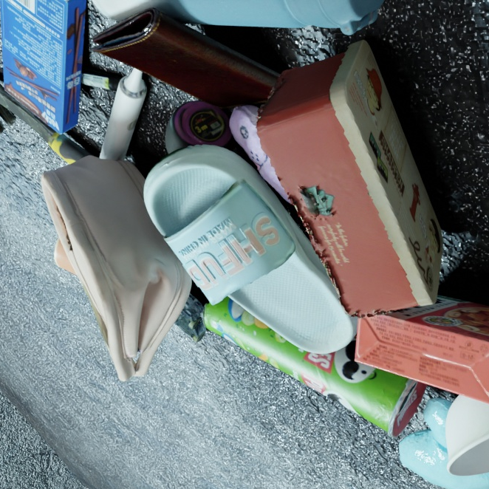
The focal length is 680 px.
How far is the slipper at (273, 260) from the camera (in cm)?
57.8
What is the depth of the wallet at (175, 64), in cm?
49.4
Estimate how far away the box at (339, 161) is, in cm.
45.8
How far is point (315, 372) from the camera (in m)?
0.66
